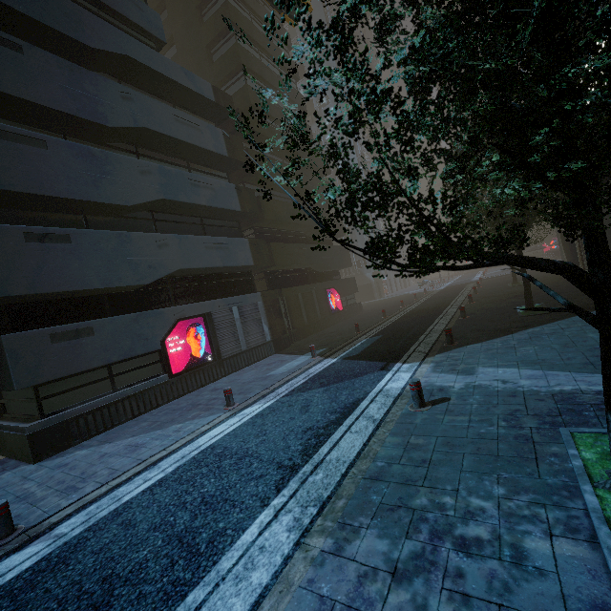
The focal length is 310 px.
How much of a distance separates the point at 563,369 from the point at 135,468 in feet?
30.1

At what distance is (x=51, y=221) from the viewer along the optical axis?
10.5m

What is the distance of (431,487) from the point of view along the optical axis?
3.82 m

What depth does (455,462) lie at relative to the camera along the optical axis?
4.18 metres

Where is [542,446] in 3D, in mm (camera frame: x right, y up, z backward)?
(3182, -1889, -4098)

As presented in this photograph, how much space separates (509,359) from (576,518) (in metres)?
5.35

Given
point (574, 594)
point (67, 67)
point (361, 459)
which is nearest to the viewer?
point (574, 594)

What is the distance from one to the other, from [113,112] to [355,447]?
14.2 m

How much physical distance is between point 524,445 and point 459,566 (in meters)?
2.23

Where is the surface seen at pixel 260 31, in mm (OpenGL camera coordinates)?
(-3665, 22180, -24688)

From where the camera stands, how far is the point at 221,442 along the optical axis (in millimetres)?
6793

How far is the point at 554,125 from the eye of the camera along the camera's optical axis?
8.14 ft

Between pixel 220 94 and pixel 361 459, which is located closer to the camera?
pixel 361 459

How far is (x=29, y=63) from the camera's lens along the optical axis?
9609mm

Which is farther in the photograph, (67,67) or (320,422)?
(67,67)

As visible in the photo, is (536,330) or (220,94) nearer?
(536,330)

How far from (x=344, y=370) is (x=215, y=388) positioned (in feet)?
17.1

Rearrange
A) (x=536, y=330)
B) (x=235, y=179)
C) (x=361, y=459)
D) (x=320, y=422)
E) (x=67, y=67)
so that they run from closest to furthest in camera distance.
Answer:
1. (x=361, y=459)
2. (x=320, y=422)
3. (x=536, y=330)
4. (x=67, y=67)
5. (x=235, y=179)

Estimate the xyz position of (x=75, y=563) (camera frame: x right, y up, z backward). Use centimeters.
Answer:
(-301, -339, -401)

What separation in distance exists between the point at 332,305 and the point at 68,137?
18222 mm

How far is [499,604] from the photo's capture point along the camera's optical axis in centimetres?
238

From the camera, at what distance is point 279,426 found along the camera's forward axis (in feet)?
22.8

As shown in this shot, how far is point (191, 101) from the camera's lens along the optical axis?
1605 cm
